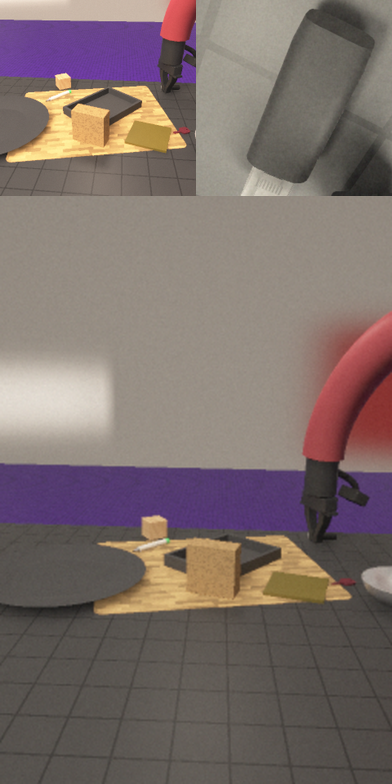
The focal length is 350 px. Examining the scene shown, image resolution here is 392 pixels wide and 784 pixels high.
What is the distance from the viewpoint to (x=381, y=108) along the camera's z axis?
3.38 inches

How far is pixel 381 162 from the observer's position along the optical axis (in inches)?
3.67

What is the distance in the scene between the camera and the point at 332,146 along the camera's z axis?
9.5 centimetres

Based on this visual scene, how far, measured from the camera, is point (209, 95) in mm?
98
